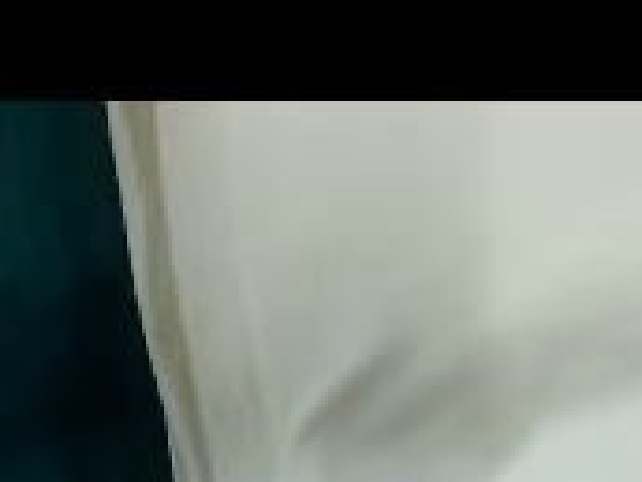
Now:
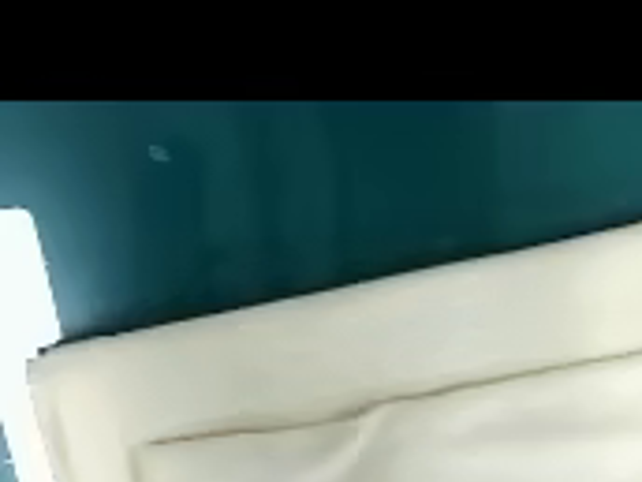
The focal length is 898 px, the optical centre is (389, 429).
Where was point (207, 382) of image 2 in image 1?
[390, 190]
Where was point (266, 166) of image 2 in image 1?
out of view
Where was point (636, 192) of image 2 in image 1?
out of view
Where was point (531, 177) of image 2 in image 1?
out of view
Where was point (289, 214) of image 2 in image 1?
out of view
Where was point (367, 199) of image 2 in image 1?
out of view
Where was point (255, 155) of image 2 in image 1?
out of view
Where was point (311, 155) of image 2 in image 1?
out of view
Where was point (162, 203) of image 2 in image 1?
out of view
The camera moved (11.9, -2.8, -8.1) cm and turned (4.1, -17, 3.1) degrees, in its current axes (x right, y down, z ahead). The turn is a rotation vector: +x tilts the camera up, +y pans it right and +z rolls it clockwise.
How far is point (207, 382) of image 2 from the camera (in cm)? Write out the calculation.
In image 1: (390, 190)
Lens distortion: small
Without the rotation = (390, 190) rotated by (-4.1, 17, -3.1) degrees = (650, 242)
Parallax in x = 650 − 207 = 443 px
Pixels from centre = 650 − 389 = 261 px
Depth = (focal length × move right − pixels from centre × move ahead) ÷ parallax = (898 × 11.9 − 261 × (-8.1)) ÷ 443 = (10686.2 − (-2114.1)) ÷ 443 = 12800.3 ÷ 443 = 28.9 cm
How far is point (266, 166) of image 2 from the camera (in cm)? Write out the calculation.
In image 1: out of view, so can't triangulate
Estimated depth ≈ 28.0 cm
